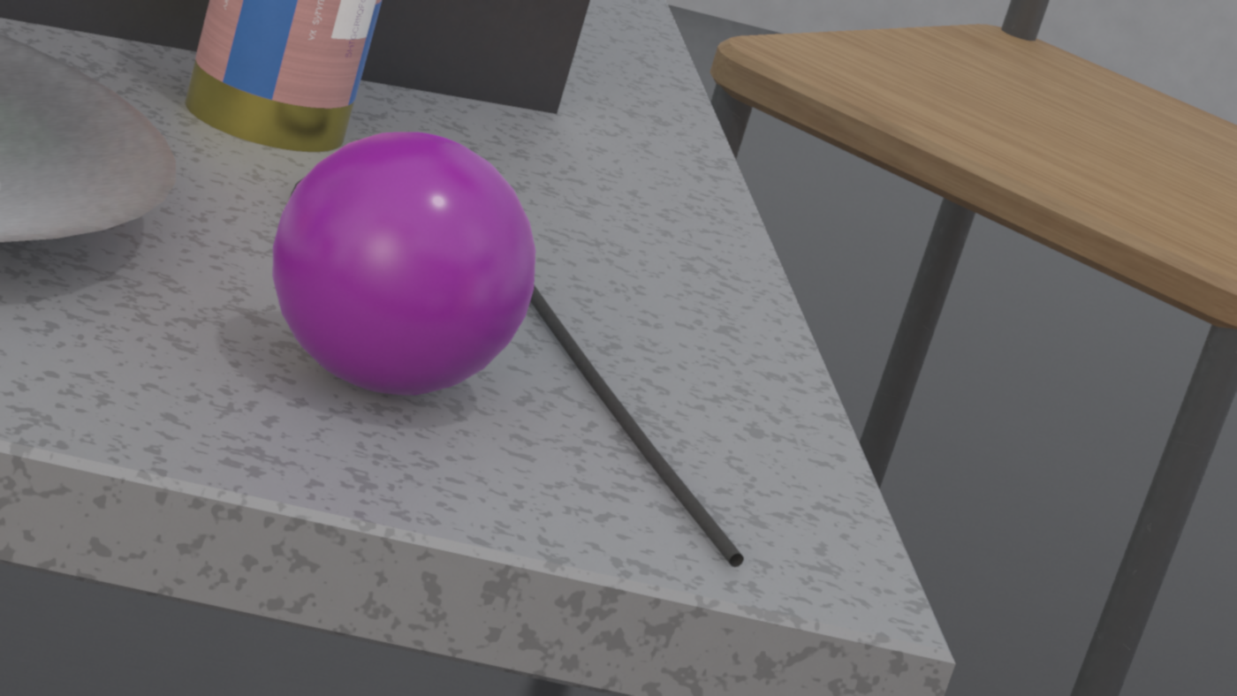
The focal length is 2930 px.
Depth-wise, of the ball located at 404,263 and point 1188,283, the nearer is the ball located at 404,263.
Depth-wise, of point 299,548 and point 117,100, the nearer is point 299,548.
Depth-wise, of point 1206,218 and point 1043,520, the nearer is point 1206,218.
